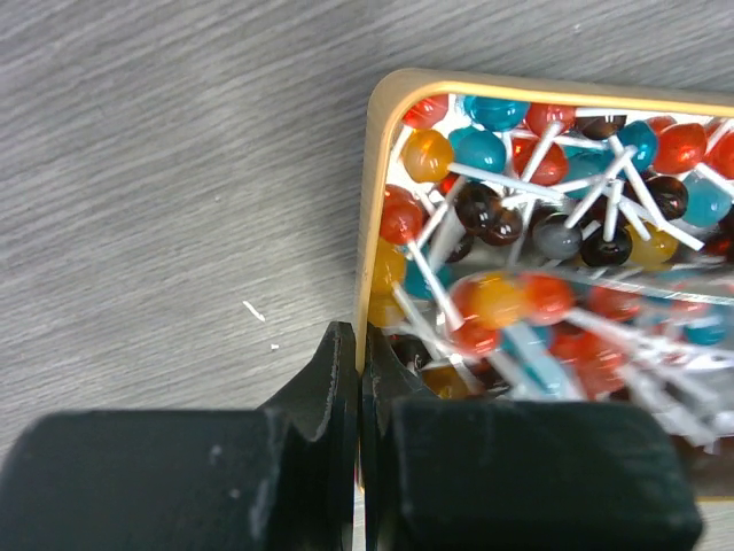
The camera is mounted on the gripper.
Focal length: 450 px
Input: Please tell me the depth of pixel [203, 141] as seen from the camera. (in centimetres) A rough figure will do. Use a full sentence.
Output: Pixel [203, 141] has a depth from the camera of 15 centimetres.
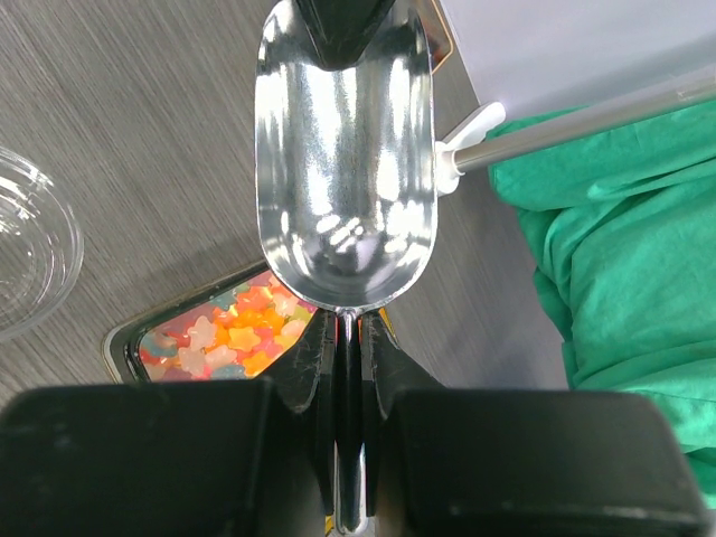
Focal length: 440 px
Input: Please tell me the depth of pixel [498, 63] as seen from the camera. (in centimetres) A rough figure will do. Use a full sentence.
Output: Pixel [498, 63] has a depth from the camera of 55 centimetres.
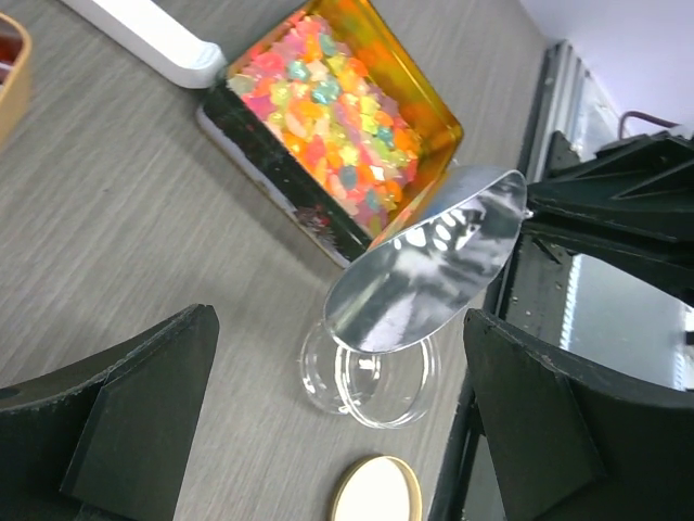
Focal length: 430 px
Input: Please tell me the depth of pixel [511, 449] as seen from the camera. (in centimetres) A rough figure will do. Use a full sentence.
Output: Pixel [511, 449] has a depth from the camera of 11 centimetres.
